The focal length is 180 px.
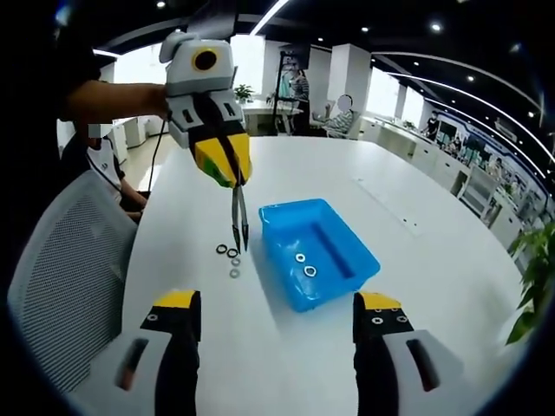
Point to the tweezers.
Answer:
(235, 215)

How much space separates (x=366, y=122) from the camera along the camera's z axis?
280.6 cm

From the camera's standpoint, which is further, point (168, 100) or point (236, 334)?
point (236, 334)

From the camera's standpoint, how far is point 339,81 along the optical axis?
3212mm

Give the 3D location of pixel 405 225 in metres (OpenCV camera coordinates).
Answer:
(0.309, 0.034, 0.368)

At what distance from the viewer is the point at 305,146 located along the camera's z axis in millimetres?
760

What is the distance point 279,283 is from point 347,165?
1.767 feet

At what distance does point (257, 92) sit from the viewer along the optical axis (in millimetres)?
3525

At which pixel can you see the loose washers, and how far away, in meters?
[230, 255], 0.272 meters

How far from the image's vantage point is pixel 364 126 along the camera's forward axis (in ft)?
9.44

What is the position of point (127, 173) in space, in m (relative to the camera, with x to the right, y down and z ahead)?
(-2.193, -0.556, 1.967)

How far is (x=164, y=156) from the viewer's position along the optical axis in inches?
94.11

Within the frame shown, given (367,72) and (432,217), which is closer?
(432,217)

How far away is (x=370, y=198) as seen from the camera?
0.45m

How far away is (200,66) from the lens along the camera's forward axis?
0.430 feet

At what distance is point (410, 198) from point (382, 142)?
9.057 feet

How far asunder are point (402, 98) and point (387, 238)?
246.72 inches

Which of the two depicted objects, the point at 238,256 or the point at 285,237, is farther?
the point at 285,237

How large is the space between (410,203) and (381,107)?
17.220 feet
